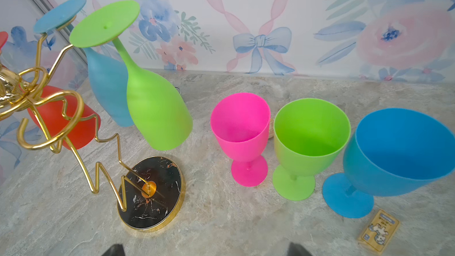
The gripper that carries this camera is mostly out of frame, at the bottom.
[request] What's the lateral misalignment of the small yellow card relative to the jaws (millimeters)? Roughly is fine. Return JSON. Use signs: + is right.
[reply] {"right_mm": 258}
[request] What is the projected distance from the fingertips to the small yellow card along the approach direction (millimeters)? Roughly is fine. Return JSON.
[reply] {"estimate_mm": 135}
